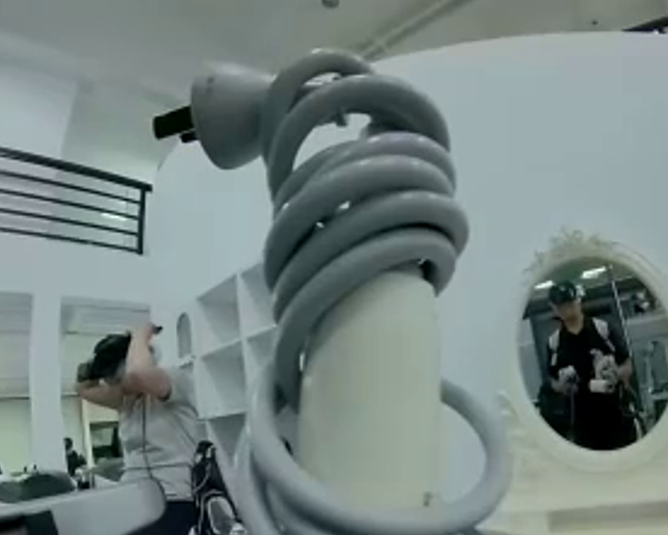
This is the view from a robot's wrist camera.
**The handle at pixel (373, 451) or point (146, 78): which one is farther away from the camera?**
point (146, 78)

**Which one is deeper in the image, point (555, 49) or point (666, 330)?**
point (555, 49)

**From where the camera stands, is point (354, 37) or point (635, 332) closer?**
point (635, 332)

